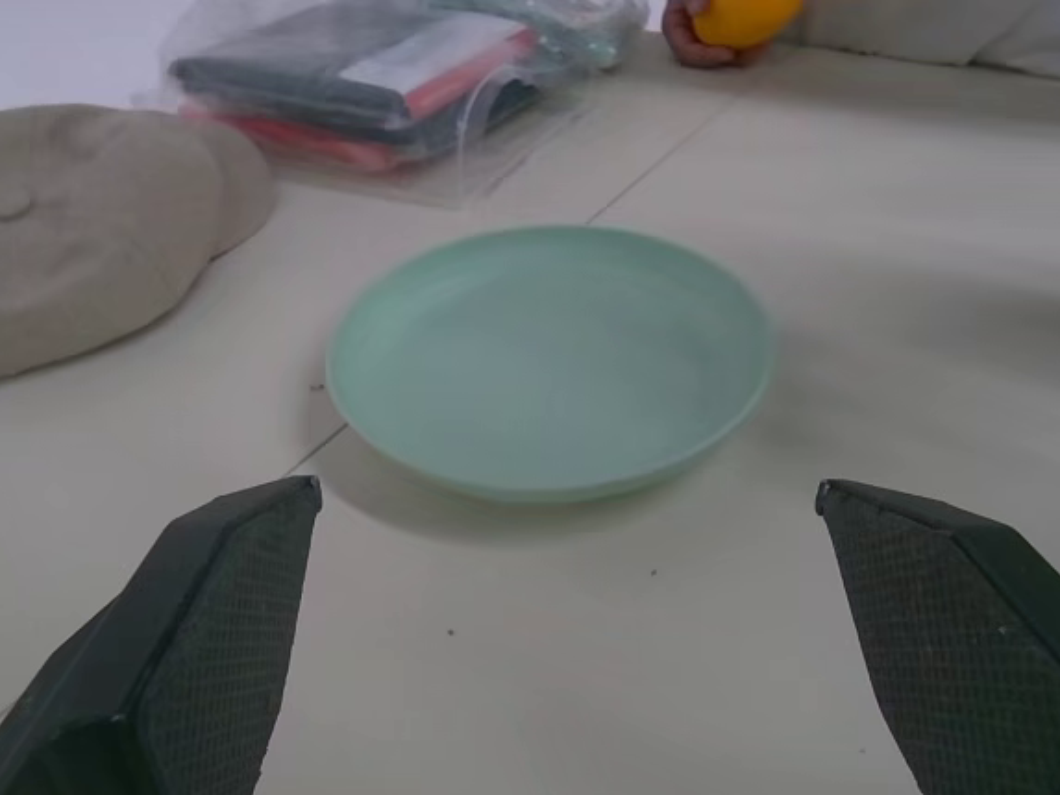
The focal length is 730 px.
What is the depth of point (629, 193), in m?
0.449
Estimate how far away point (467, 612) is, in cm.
23.3
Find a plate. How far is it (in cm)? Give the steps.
Location: (530, 365)
Opposite edges: (328, 365), (772, 365)
Apparent size = 772 - 328 = 444 px
Physical size ~ 17.9 cm
Depth = focal length * physical size / apparent size = 730 * 17.9 / 444 = 29.4 cm
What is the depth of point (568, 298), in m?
0.357
